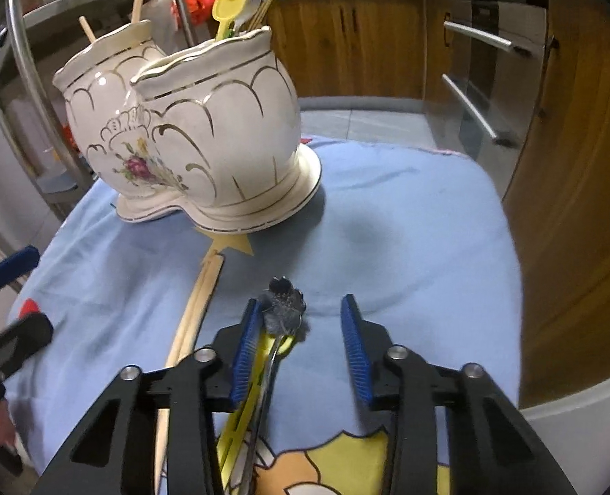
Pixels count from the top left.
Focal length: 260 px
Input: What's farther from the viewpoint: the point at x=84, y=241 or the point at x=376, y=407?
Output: The point at x=84, y=241
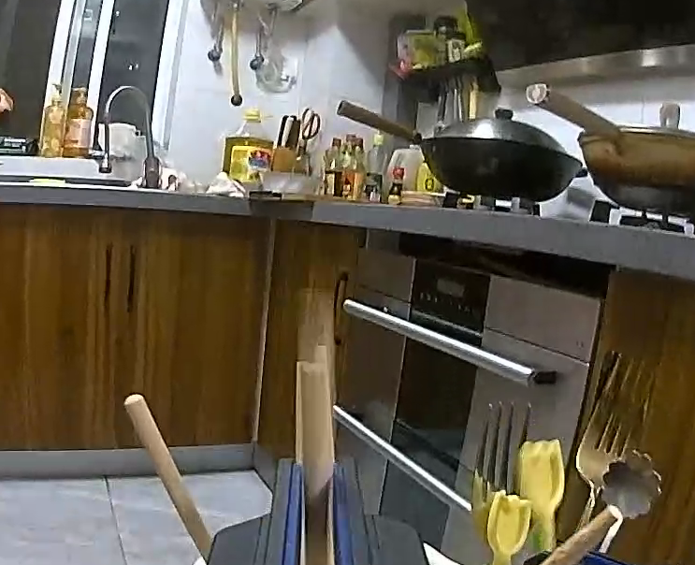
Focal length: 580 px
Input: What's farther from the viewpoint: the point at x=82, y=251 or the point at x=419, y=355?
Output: The point at x=82, y=251
